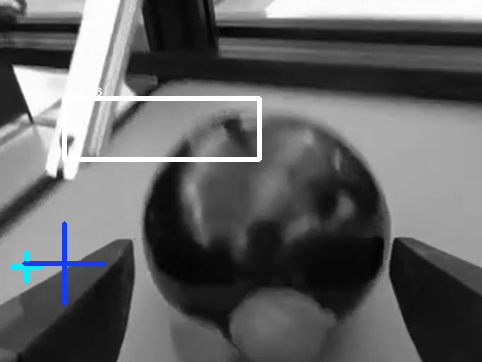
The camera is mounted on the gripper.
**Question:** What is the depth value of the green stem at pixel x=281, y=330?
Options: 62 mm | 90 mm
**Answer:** 90 mm

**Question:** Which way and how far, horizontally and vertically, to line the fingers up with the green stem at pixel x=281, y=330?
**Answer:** right by 2 mm; down by 5 mm

